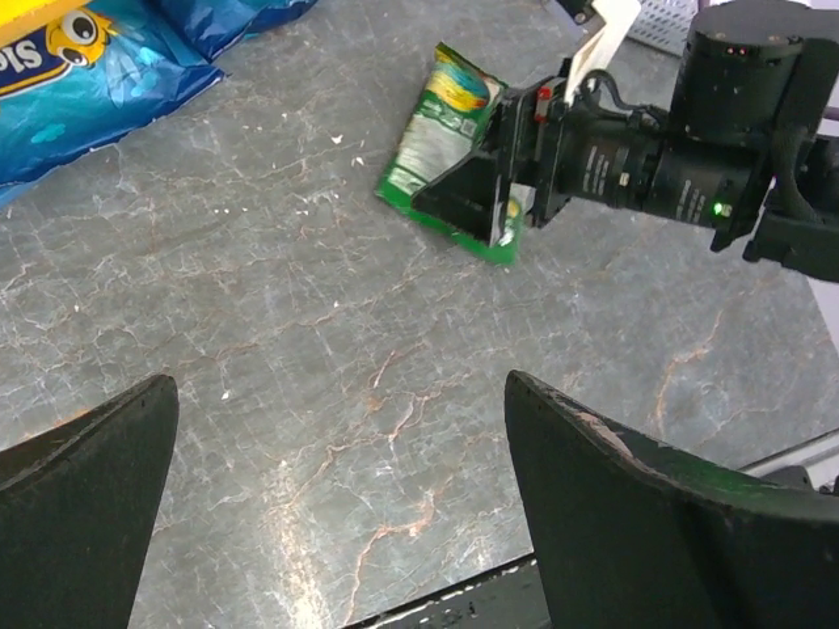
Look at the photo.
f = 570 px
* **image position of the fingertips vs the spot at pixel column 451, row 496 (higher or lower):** higher
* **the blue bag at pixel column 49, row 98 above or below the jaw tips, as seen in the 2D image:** above
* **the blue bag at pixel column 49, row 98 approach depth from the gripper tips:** 23 cm
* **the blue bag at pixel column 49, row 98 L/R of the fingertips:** left
